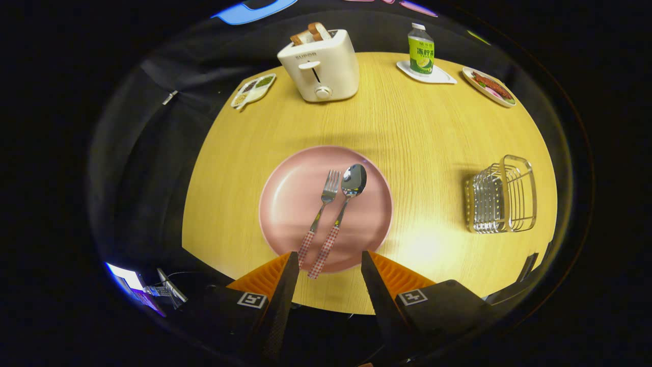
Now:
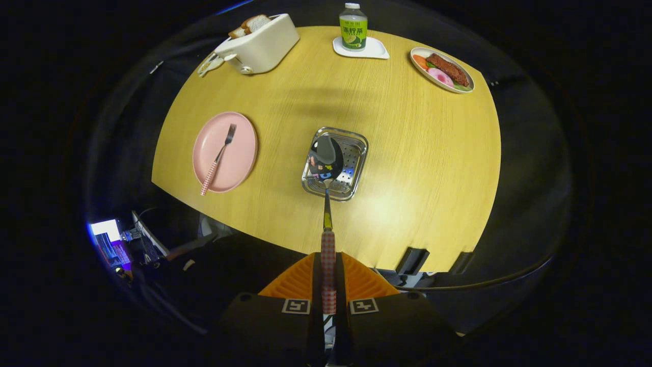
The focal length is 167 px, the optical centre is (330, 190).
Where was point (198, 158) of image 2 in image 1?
[270, 222]
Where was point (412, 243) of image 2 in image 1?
[529, 252]
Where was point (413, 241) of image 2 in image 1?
[530, 250]
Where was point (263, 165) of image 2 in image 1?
[402, 221]
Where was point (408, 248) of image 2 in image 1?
[527, 258]
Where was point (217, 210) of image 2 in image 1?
[318, 296]
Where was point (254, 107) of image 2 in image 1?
[353, 143]
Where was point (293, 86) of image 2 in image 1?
[395, 117]
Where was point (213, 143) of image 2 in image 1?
[294, 197]
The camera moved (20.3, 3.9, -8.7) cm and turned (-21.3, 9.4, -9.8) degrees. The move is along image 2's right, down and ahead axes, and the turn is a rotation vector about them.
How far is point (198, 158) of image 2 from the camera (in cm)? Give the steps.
In image 1: (270, 222)
Lens distortion: too large to triangulate
Estimated depth ≈ 33.5 cm
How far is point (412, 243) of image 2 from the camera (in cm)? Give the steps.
In image 1: (529, 252)
Lens distortion: too large to triangulate
Estimated depth ≈ 30.1 cm
